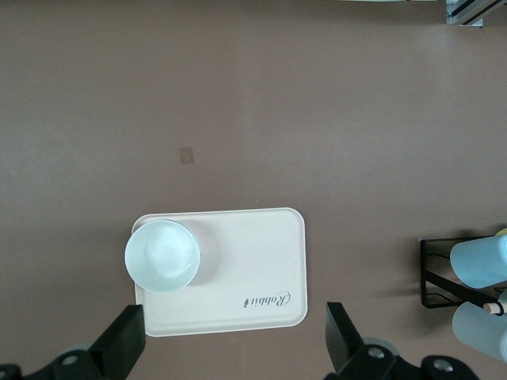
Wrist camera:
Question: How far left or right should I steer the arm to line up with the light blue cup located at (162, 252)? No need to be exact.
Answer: 152 millimeters left

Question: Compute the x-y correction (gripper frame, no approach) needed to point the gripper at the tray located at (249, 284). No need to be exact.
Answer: 3 millimeters left, 139 millimeters down

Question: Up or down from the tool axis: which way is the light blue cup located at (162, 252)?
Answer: down

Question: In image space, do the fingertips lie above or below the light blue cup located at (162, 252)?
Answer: below

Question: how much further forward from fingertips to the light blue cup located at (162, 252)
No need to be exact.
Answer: 363 millimeters

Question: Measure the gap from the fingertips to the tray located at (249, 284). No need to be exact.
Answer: 411 millimeters

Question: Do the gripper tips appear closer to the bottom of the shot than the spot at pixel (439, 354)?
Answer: no

